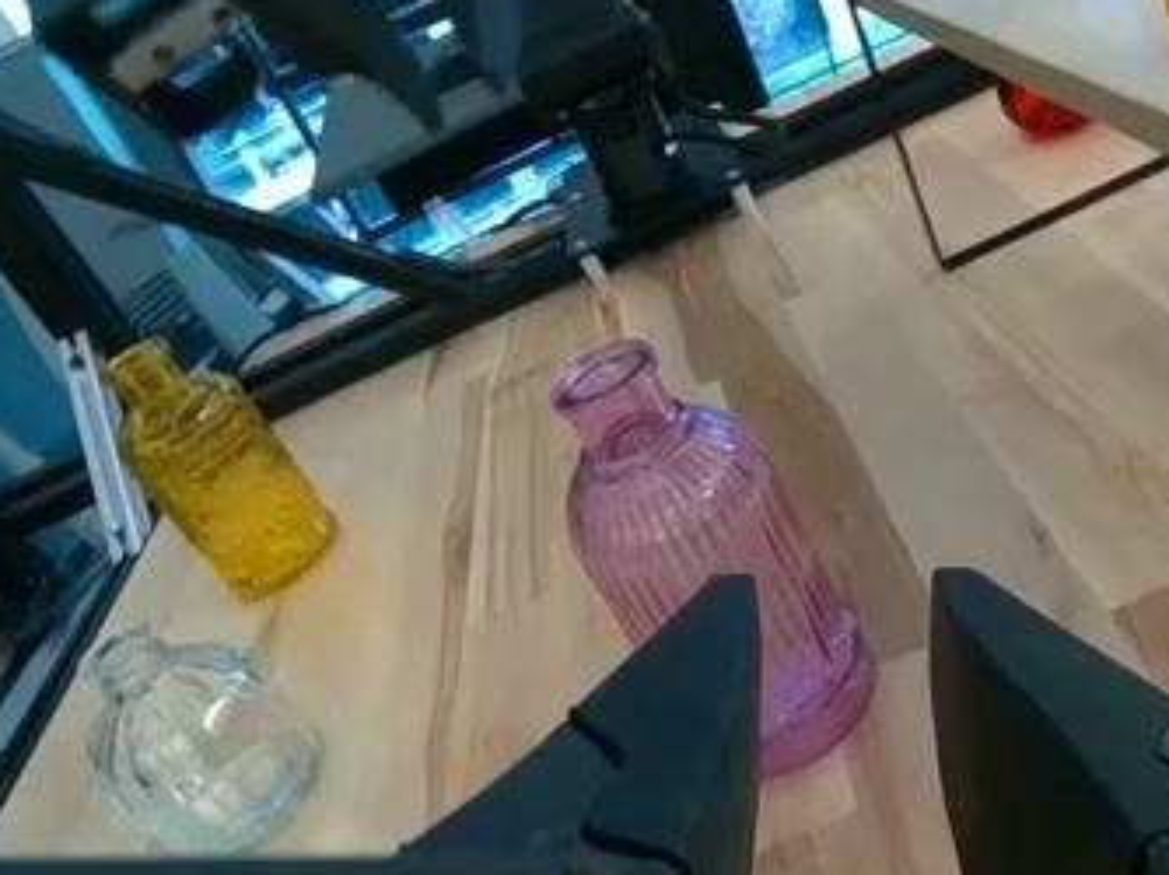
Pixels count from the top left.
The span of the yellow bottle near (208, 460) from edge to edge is 6.2 cm.
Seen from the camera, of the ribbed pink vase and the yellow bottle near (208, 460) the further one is the yellow bottle.
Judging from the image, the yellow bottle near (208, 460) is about 13.0 cm long.
